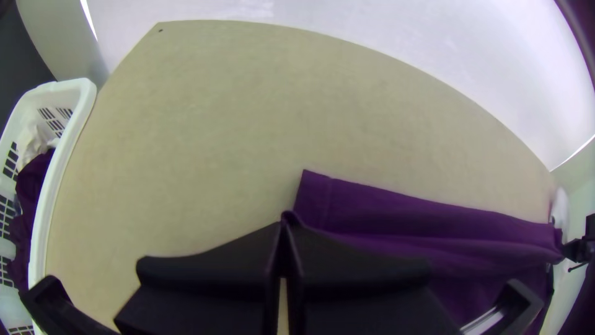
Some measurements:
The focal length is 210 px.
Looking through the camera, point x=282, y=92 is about 17.7 cm away.
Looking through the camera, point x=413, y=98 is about 19.9 cm away.
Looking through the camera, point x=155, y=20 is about 31.4 cm away.
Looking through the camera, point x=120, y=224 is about 12.0 cm away.
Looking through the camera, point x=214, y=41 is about 20.0 cm away.
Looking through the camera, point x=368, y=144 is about 16.6 cm away.
